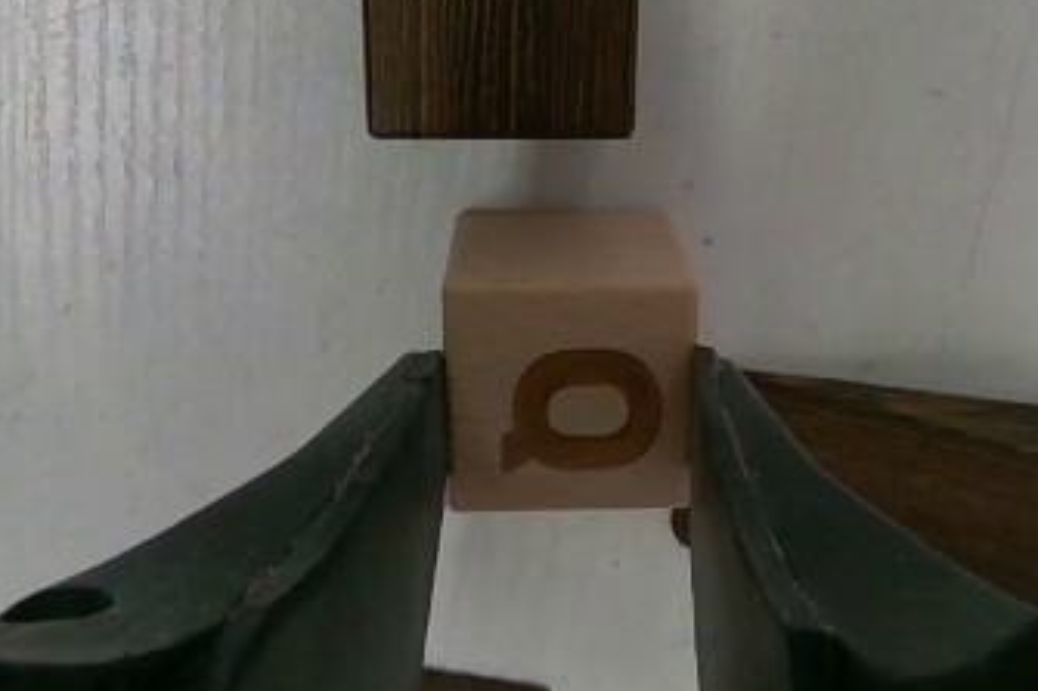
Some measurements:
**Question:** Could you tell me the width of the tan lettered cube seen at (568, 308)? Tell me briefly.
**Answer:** 1.1 inches or so.

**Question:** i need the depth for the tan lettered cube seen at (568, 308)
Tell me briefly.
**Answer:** Approximately 5.5 inches.

